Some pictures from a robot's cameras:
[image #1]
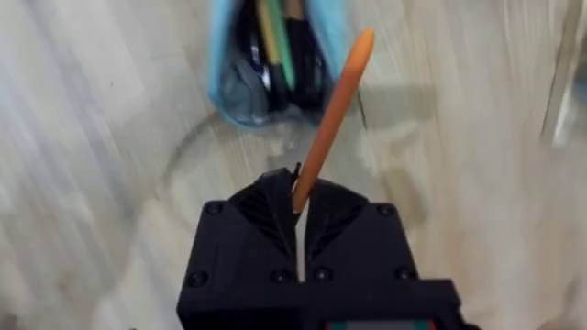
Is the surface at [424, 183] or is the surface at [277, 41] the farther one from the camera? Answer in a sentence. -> The surface at [424, 183], it's more distant.
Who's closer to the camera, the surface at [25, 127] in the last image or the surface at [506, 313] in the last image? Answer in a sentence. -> The closer one is the surface at [25, 127] in the last image.
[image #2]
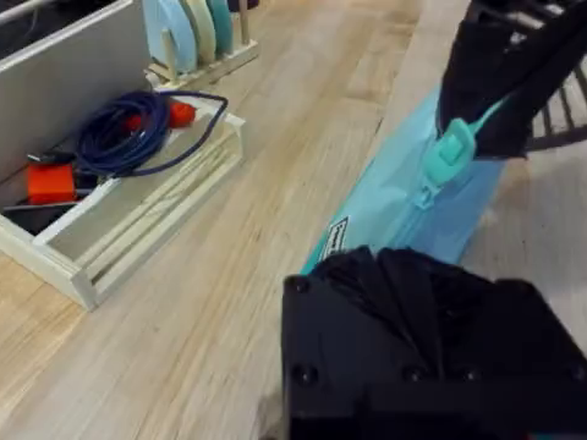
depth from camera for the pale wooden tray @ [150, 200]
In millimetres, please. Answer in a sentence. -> That's 336 mm.
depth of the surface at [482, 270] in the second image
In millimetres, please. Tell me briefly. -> 325 mm or so.
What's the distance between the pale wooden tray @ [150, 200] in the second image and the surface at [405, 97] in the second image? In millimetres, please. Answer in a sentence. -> The distance is about 278 mm.
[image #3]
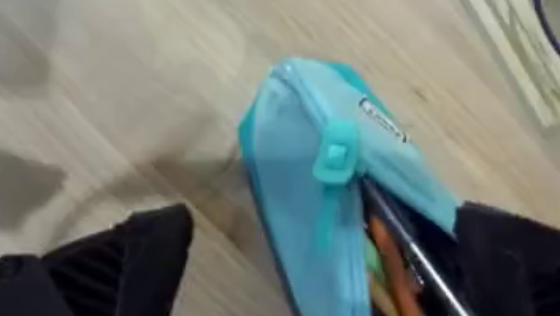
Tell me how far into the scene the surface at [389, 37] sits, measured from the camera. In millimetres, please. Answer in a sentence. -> The camera is 357 mm from the surface at [389, 37].
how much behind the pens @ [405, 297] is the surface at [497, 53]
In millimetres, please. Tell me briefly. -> Roughly 56 mm farther from the camera.
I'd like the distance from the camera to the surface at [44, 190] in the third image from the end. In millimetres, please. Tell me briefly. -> Somewhere near 319 mm.
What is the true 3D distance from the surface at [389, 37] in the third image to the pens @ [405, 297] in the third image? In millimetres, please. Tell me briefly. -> approx 158 mm
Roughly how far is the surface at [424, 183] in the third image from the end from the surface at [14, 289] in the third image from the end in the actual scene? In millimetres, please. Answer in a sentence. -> They're about 423 mm apart.
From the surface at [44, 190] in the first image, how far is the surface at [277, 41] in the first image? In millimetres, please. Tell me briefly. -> Approximately 263 mm.
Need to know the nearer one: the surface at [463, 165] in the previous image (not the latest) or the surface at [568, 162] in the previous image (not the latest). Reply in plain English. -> The surface at [463, 165] in the previous image (not the latest), I think.
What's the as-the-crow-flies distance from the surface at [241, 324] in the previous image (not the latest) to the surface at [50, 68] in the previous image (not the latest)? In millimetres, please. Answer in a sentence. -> That's roughly 214 mm.
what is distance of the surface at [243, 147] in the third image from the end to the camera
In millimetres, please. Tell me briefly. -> 313 mm from the camera.
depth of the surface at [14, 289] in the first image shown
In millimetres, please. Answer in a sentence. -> The camera is 339 mm from the surface at [14, 289] in the first image shown.
